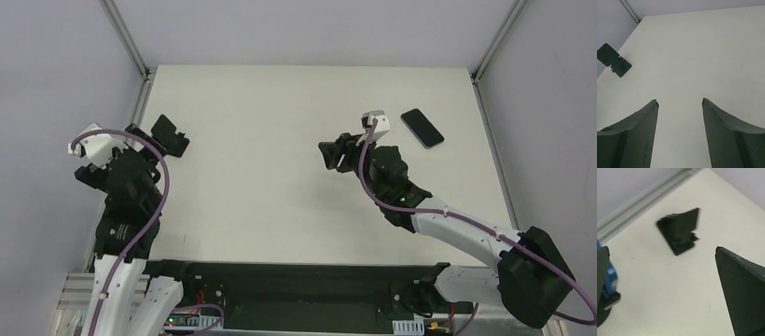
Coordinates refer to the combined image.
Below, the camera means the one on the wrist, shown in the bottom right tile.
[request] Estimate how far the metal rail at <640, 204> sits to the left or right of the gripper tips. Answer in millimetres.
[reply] 72 millimetres to the left
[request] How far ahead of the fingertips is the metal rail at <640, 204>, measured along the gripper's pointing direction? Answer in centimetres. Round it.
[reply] 33 centimetres
